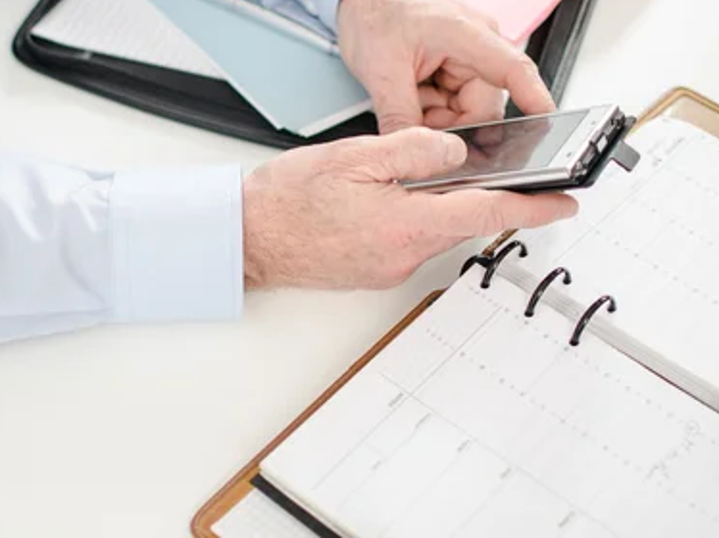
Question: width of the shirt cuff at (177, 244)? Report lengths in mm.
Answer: 75 mm.

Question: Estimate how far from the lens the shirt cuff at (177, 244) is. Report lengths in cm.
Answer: 105.6 cm.

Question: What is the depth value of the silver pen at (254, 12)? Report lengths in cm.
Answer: 121.1 cm.

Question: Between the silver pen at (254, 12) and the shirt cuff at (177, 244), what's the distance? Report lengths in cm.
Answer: 22.0 cm.

